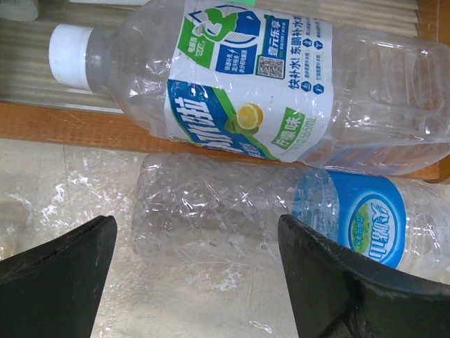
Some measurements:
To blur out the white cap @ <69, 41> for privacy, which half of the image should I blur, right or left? left
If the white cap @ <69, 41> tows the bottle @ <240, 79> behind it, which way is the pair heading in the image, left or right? left
